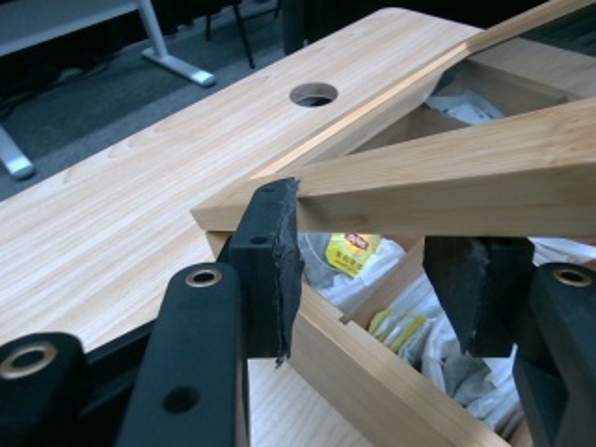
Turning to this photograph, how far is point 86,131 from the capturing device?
161.0cm

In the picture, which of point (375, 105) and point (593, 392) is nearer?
point (593, 392)

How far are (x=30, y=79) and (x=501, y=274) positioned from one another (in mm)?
2186

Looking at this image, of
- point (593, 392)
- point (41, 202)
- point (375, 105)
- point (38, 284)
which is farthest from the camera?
point (41, 202)

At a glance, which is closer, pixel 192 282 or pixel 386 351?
pixel 192 282

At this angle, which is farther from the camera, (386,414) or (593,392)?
(386,414)

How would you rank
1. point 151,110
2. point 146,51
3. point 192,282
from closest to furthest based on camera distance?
1. point 192,282
2. point 151,110
3. point 146,51

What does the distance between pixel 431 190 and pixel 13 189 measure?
1630mm

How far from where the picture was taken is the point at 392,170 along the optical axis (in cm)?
9.1

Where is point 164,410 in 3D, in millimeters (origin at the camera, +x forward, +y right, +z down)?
(50, -16, 22)

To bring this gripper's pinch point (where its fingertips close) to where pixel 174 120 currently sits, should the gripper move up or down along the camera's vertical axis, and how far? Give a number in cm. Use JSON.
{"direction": "up", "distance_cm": 10.2}

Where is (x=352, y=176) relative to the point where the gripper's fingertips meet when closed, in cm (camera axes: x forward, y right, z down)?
(-0.8, -0.6, -1.4)

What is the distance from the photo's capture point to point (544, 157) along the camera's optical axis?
63mm

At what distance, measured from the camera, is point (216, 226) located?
189 mm

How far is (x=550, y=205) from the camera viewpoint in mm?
64

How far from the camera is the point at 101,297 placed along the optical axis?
26.7 cm

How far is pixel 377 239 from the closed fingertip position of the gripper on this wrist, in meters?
0.103

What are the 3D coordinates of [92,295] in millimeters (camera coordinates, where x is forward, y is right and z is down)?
(269, -130, 46)

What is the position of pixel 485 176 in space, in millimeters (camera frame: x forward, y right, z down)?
(68, 33, -8)

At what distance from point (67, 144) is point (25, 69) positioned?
1.695 ft

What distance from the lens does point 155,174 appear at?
34.9cm

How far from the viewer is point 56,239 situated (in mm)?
307

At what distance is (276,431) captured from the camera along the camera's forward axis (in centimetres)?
19.9

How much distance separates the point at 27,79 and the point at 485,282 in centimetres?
218.0

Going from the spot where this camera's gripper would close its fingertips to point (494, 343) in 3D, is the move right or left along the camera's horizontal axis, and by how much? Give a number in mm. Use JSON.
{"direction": "right", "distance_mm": 21}

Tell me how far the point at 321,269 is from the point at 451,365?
7.4cm

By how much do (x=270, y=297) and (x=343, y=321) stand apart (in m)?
0.079
